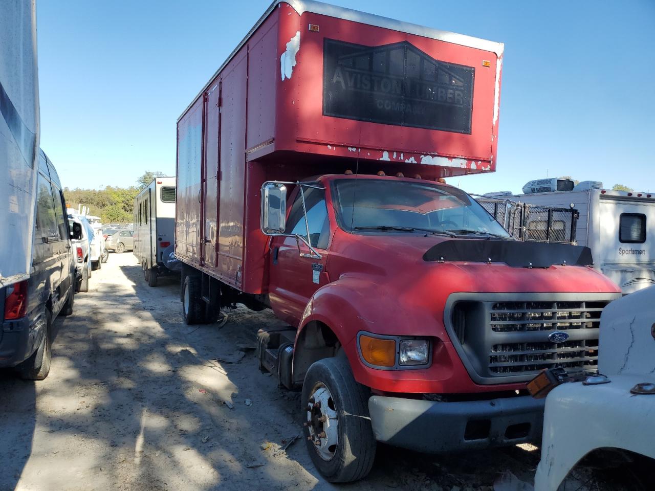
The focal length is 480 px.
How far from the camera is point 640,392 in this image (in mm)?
1524

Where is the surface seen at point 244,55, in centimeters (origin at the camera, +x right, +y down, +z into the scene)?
(-93, -214, 539)

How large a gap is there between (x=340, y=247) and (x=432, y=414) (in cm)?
152

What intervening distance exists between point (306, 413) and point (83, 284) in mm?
9902

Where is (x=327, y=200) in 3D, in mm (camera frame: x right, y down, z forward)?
(2, -397, 4254)

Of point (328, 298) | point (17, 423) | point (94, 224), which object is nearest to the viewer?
point (328, 298)

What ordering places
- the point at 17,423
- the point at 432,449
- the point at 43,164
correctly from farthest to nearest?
the point at 43,164, the point at 17,423, the point at 432,449

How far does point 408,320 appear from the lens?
284cm

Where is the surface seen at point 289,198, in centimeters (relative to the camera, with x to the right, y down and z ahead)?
(-40, -49, 502)

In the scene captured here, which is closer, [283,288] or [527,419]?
[527,419]

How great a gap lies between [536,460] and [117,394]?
3.99 m

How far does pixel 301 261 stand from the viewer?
439 centimetres

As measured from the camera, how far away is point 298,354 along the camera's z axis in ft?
13.0

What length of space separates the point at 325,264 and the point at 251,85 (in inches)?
91.9

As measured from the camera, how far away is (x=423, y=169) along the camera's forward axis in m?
5.40

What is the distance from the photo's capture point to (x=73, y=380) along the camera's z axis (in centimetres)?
536

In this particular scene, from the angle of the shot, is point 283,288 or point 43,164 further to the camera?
point 43,164

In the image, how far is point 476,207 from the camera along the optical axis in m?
4.68

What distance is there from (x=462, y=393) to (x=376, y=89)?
3.00m

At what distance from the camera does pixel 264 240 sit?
518 cm

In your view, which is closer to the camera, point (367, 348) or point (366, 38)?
point (367, 348)

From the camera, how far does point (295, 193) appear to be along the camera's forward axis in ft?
15.9

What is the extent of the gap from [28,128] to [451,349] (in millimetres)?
2340
